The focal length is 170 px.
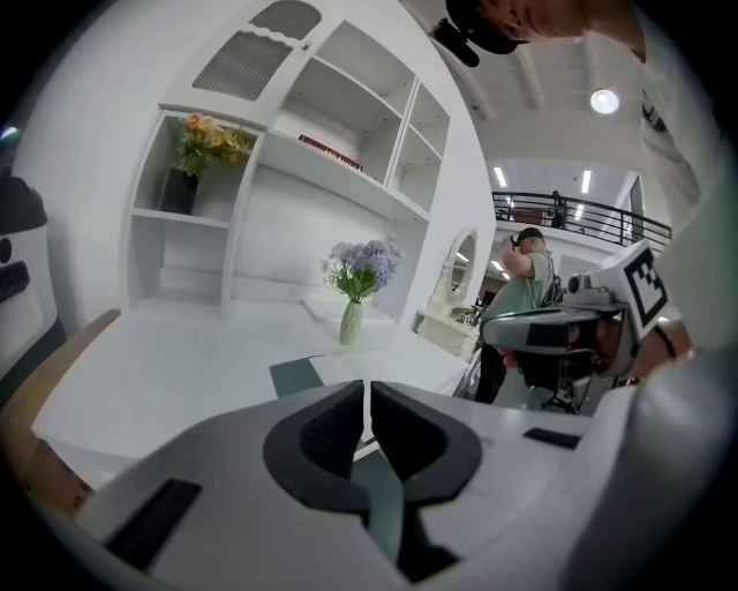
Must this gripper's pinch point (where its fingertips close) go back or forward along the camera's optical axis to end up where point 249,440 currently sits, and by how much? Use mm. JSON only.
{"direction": "back", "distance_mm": 70}

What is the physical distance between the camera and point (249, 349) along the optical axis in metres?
0.333

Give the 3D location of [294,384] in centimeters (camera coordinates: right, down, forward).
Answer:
(-13.0, 16.0, 27.6)

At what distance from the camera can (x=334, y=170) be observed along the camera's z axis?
47.2cm

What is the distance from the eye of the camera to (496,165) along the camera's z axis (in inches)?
138.26

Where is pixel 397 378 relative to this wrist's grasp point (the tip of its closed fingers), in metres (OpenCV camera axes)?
(0.059, 0.139, 0.269)

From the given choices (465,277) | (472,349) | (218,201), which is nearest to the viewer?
(218,201)

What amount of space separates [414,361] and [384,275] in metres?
0.289

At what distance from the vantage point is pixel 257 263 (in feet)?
1.931

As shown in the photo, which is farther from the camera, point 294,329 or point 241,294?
point 241,294

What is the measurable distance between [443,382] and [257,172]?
2.961 feet

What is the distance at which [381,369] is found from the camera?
15.59 inches

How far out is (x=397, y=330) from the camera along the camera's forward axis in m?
0.727

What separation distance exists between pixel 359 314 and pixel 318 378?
0.687 ft

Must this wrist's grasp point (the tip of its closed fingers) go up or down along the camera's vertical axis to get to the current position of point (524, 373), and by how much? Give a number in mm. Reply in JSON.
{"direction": "down", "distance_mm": 29}

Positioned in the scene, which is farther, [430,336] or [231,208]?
[430,336]

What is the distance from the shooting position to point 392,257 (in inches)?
16.06

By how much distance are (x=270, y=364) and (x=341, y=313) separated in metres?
0.411

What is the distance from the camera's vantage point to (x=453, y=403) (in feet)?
0.219

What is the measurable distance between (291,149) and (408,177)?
2.157ft

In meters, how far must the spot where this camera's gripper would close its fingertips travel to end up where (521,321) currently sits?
0.126

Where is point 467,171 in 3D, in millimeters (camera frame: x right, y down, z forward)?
(874, -1089, 1223)

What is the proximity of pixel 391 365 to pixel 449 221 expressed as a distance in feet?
4.086

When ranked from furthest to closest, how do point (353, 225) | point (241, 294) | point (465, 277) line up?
point (465, 277) > point (353, 225) > point (241, 294)

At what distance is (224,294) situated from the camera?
373 mm

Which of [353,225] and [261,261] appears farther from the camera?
[353,225]

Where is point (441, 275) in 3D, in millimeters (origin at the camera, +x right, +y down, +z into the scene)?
(612, -166, 1396)
